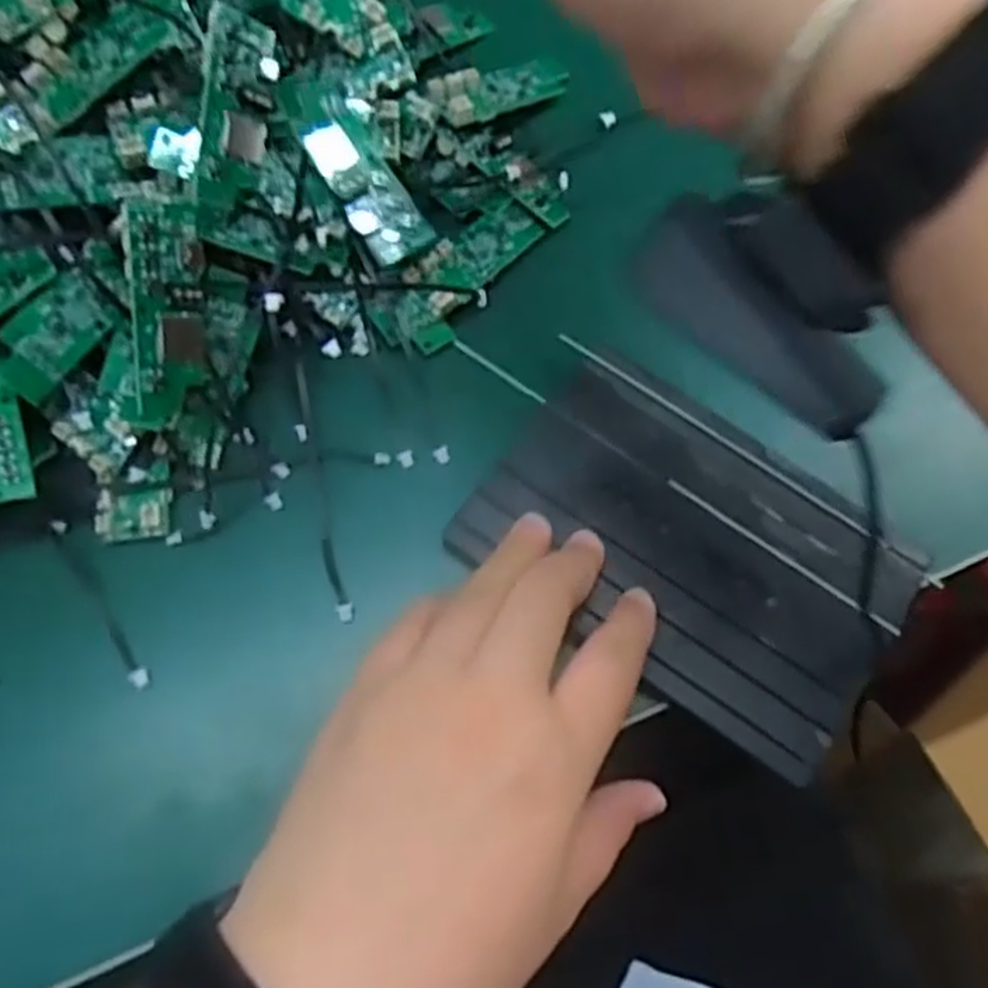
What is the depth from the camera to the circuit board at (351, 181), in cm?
33.5
